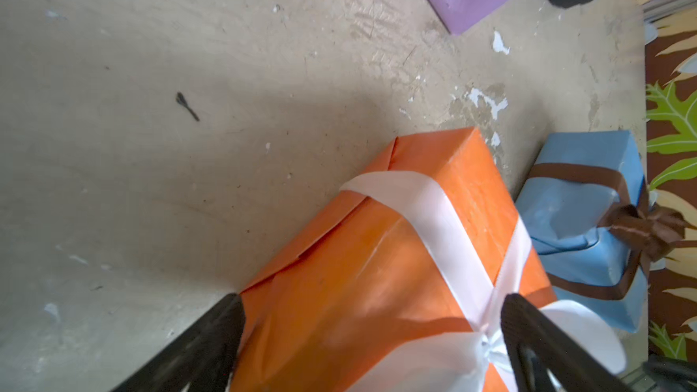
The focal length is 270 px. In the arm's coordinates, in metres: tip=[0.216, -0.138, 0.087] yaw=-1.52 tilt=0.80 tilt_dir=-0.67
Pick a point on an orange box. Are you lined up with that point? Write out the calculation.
Orange box: pixel (351, 293)
Where the gripper would land if lowered vertically: (376, 309)
Error right in the picture ≈ -0.010 m
Error up in the picture ≈ 0.007 m
Picture right, in the arm's axes = (cos(yaw), sin(yaw)) = (cos(-1.52), sin(-1.52)) = (0.051, -0.999)
Picture up, in the arm's axes = (-sin(yaw), cos(yaw)) = (0.999, 0.051)
Move = error right × picture right + error up × picture up = -0.010 × (0.051, -0.999) + 0.007 × (0.999, 0.051) = (0.006, 0.010) m
Target = tip + move = (0.216, -0.138) + (0.006, 0.010) = (0.222, -0.128) m
Length of the move = √(0.006² + 0.010²) = 0.012 m
Lined up (within 0.02 m)? 0.012 < 0.02, so yes
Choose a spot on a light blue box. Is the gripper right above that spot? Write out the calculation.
Light blue box: pixel (561, 207)
Where the gripper would land if lowered vertically: (376, 309)
Error right in the picture ≈ 0.218 m
Error up in the picture ≈ 0.024 m
Picture right, in the arm's axes = (cos(yaw), sin(yaw)) = (cos(-1.52), sin(-1.52)) = (0.051, -0.999)
Picture up, in the arm's axes = (-sin(yaw), cos(yaw)) = (0.999, 0.051)
Move = error right × picture right + error up × picture up = 0.218 × (0.051, -0.999) + 0.024 × (0.999, 0.051) = (0.035, -0.217) m
Target = tip + move = (0.216, -0.138) + (0.035, -0.217) = (0.251, -0.355) m
Length of the move = √(0.035² + (-0.217)²) = 0.220 m
Lined up (within 0.02 m)? 0.220 ≥ 0.02, so no
